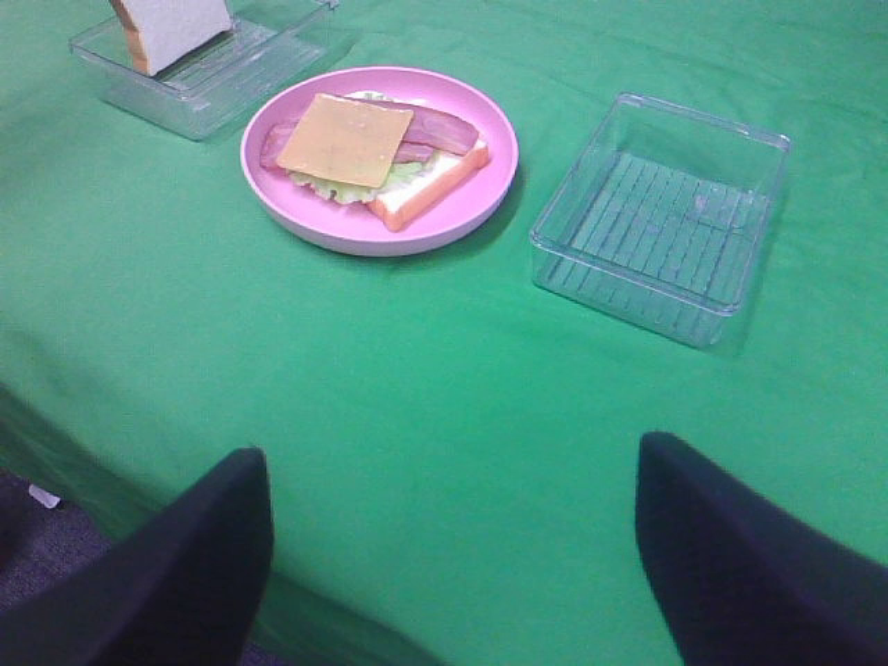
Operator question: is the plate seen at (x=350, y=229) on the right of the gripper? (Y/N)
N.
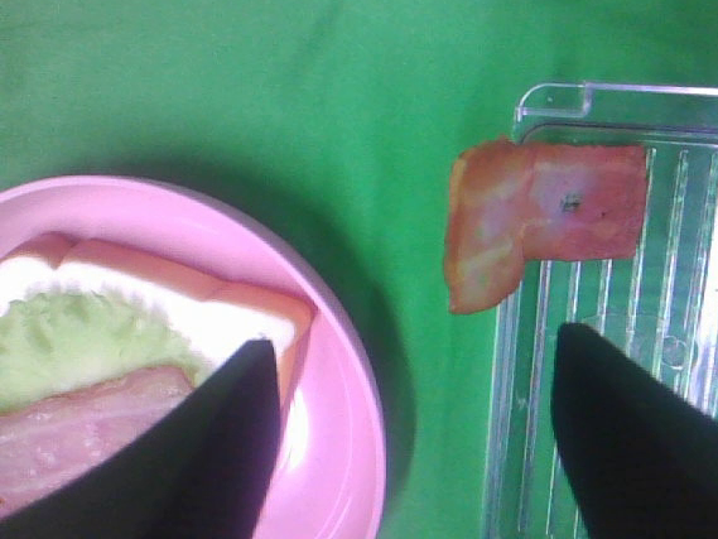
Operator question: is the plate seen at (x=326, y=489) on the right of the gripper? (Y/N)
N.
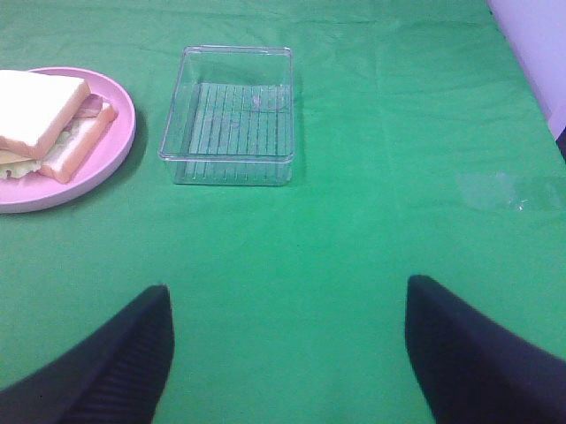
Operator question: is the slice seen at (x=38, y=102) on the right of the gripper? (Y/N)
N.
